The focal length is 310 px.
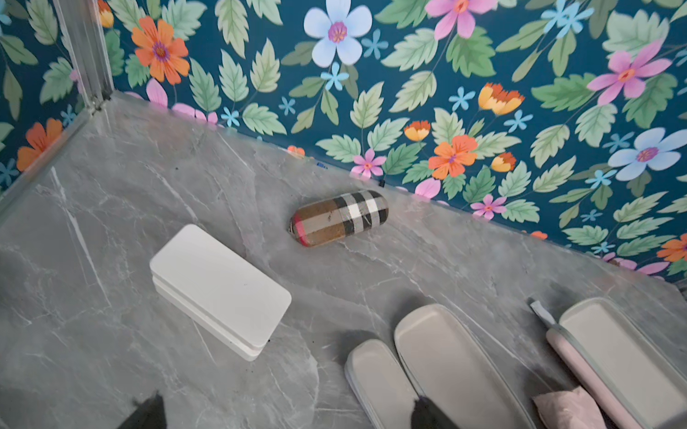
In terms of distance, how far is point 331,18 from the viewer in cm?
41.9

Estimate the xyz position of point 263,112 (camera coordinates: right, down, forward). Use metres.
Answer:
(-0.135, -0.154, 0.500)

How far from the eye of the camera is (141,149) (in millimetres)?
420

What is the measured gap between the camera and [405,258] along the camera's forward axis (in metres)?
0.492

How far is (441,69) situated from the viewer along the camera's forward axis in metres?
0.462

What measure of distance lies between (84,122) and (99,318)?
0.298 meters

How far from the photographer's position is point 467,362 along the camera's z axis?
404 millimetres

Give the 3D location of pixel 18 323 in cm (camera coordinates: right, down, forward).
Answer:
(-31.2, 9.8, 24.1)

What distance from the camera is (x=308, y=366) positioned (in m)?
0.333

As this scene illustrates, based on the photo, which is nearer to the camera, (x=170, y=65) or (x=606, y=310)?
(x=170, y=65)

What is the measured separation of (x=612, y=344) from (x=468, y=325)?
0.224 m

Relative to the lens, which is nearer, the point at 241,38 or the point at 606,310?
the point at 241,38

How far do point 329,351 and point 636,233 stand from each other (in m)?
0.622

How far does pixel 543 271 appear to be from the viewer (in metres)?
0.611

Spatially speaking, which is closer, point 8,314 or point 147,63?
point 8,314

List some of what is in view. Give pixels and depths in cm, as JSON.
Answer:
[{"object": "white box", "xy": [220, 290], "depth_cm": 29.0}]

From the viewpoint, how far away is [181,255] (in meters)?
0.293

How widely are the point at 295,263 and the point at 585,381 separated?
1.311 feet
